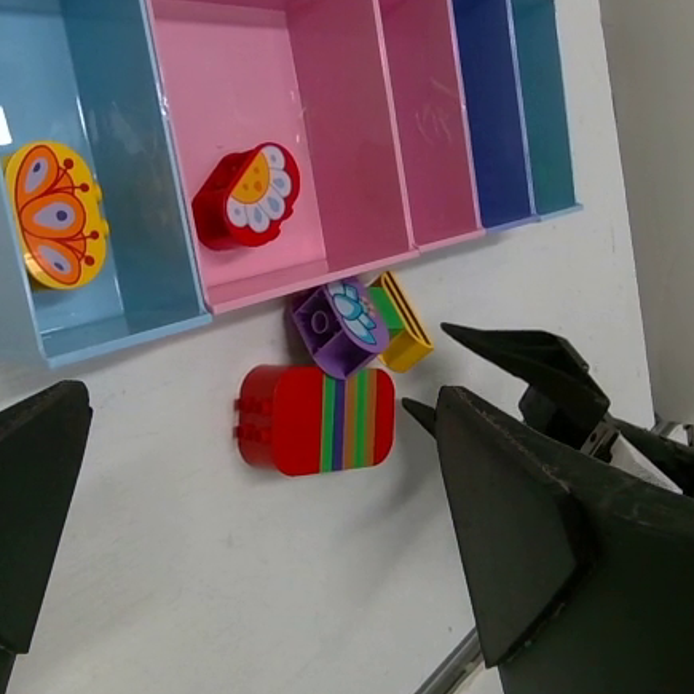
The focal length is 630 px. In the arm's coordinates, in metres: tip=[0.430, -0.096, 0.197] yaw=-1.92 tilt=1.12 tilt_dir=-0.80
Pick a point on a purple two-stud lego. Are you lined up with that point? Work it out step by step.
Purple two-stud lego: pixel (337, 321)
Going straight down, the gripper lands at: (8, 382)
Gap right in the image: about 0.171 m
Gap up in the image: about 0.033 m
Image right, in the arm's axes = (cos(yaw), sin(yaw)) = (cos(-1.92), sin(-1.92)) = (-0.342, -0.940)
Image up, in the arm's axes = (-sin(yaw), cos(yaw)) = (0.940, -0.342)
Move = gap right * image right + gap up * image up = 0.171 * (-0.342, -0.940) + 0.033 * (0.940, -0.342) = (-0.027, -0.172) m
Goal = tip + move = (0.430, -0.096) + (-0.027, -0.172) = (0.403, -0.268) m
Distance to move = sqrt((-0.027)^2 + (-0.172)^2) = 0.174 m
Lined up (within 0.02 m)? 0.174 >= 0.02, so no
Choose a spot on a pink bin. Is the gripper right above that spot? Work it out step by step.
Pink bin: pixel (267, 34)
Going straight down, the gripper lands at: (8, 382)
Gap right in the image: about 0.144 m
Gap up in the image: about 0.211 m
Image right, in the arm's axes = (cos(yaw), sin(yaw)) = (cos(-1.92), sin(-1.92)) = (-0.342, -0.940)
Image up, in the arm's axes = (-sin(yaw), cos(yaw)) = (0.940, -0.342)
Move = gap right * image right + gap up * image up = 0.144 * (-0.342, -0.940) + 0.211 * (0.940, -0.342) = (0.149, -0.208) m
Goal = tip + move = (0.430, -0.096) + (0.149, -0.208) = (0.579, -0.304) m
Distance to move = sqrt(0.149^2 + (-0.208)^2) = 0.256 m
Lined up (within 0.02 m)? 0.256 >= 0.02, so no
